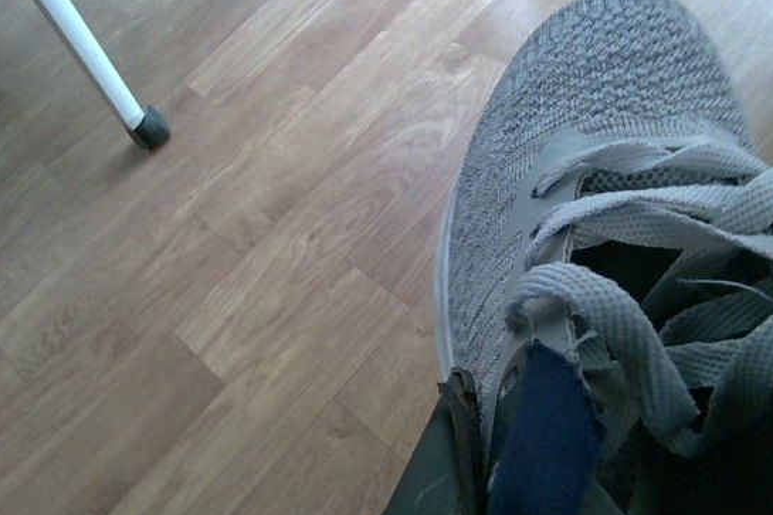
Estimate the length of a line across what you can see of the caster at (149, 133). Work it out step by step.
True span ≈ 5.3 cm
Edge pixels: (141, 146), (161, 116)
Apparent span = √((161 − 141)² + (146 − 116)²) = 36 px
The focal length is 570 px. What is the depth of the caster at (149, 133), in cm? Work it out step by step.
Distance from the camera = focal length × true span / apparent span = 570 × 5.3 / 36 = 83.9 cm
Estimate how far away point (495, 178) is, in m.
0.143
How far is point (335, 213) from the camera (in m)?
0.723
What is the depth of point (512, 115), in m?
0.150
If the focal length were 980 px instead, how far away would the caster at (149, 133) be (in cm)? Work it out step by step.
Distance from the camera = focal length × true span / apparent span = 980 × 5.3 / 36 = 144.3 cm
